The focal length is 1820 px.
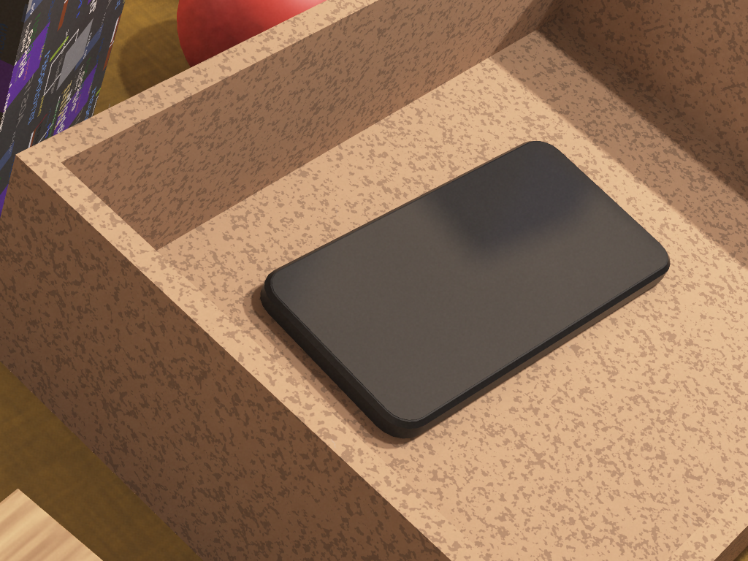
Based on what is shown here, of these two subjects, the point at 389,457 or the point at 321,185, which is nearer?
the point at 389,457

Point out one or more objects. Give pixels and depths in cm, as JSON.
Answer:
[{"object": "phone", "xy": [463, 285], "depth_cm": 59.0}]

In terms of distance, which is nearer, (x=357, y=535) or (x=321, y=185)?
(x=357, y=535)

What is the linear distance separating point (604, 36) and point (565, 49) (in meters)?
0.02

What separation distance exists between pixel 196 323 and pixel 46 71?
9.5cm

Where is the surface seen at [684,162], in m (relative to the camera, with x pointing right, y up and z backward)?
(0.116, 0.044, -0.682)

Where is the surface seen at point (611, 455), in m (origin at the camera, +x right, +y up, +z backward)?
(0.074, -0.055, -0.573)

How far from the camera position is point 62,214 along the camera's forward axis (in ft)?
1.56

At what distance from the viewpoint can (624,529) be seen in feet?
1.82

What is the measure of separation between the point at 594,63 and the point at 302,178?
153 mm

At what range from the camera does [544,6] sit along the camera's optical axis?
0.70 meters

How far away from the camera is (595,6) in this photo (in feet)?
2.31

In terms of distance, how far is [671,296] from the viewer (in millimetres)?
631

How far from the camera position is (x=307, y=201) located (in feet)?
1.99

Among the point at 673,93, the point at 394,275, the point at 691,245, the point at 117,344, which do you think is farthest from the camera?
the point at 673,93

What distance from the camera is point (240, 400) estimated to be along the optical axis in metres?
0.46

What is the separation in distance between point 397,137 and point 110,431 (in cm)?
18.3

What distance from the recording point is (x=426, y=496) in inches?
21.21
